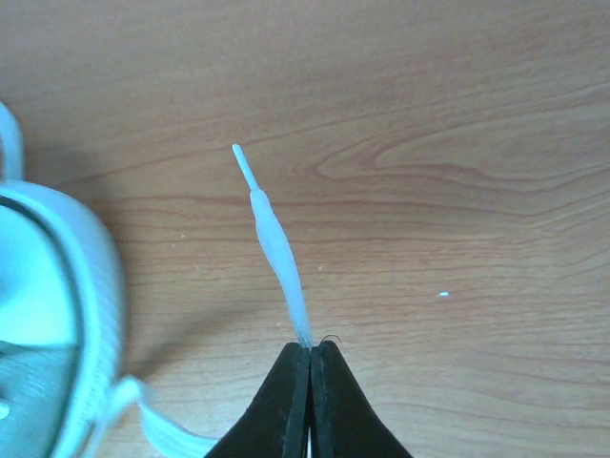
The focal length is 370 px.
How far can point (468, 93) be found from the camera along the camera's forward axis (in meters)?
0.171

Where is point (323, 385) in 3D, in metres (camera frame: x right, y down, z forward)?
(0.003, 0.028, 0.067)

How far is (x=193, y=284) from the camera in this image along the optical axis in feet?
0.586

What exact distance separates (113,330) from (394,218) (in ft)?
0.443

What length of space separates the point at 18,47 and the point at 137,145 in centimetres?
8.1

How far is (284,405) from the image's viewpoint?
61mm

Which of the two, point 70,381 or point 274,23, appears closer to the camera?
point 70,381

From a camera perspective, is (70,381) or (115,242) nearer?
(70,381)

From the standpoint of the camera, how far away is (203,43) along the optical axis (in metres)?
0.180

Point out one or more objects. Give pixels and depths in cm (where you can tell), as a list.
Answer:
- white lace (277,243)
- shoe (48,316): 15.0 cm

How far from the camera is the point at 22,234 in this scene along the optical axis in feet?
0.472

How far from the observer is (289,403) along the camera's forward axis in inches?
2.41

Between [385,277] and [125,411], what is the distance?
0.463 feet

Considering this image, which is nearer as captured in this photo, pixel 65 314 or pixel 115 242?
pixel 65 314

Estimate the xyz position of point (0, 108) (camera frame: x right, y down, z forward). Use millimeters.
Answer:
(-153, -60, 185)

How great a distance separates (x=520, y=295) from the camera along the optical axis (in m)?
0.168

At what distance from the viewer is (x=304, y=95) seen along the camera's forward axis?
0.176 metres

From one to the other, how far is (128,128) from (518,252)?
194 mm
